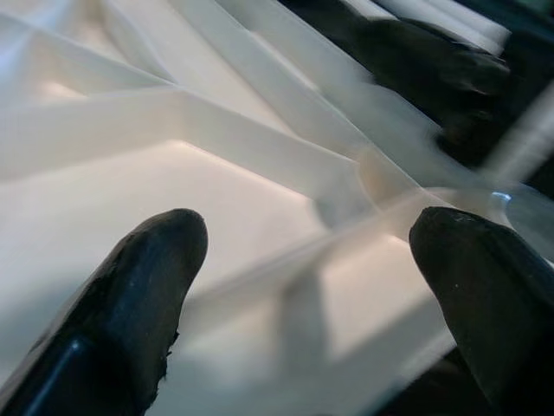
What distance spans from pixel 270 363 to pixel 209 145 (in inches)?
3.94

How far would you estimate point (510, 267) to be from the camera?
0.07 metres

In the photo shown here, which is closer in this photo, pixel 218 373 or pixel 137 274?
pixel 137 274

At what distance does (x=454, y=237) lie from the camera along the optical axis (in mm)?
84

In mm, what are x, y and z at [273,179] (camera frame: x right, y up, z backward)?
(-3, 13, -166)

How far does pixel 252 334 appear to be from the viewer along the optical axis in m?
0.12

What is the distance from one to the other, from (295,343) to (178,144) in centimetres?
10.5

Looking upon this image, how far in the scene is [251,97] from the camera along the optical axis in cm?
19.6

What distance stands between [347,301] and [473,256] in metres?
0.07

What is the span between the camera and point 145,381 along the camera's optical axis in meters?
0.07

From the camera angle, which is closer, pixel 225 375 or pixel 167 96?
pixel 225 375

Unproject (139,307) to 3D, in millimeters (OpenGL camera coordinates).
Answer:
(-25, -18, -63)

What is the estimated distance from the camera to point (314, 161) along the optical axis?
158 millimetres

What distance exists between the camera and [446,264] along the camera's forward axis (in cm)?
8.6

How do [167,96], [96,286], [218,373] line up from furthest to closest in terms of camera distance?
1. [167,96]
2. [218,373]
3. [96,286]

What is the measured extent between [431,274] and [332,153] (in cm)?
7.6

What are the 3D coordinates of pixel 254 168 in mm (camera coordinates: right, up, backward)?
(-13, 19, -167)

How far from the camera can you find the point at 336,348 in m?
0.12

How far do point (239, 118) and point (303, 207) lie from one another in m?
0.05

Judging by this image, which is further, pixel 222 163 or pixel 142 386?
pixel 222 163

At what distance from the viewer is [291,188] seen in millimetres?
165

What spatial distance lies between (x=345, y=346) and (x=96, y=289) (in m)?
0.09

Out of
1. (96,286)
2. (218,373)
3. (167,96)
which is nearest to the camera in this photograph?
(96,286)
